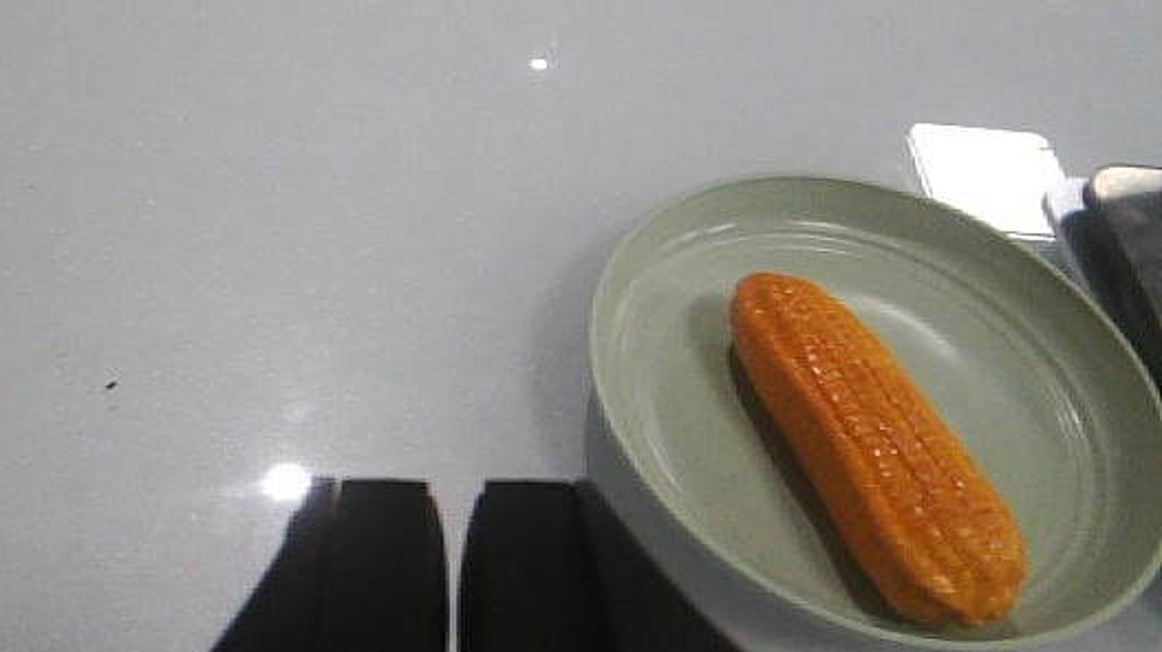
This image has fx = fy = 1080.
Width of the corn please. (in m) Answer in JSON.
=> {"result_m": 0.044}
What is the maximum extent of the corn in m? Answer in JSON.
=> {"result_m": 0.134}
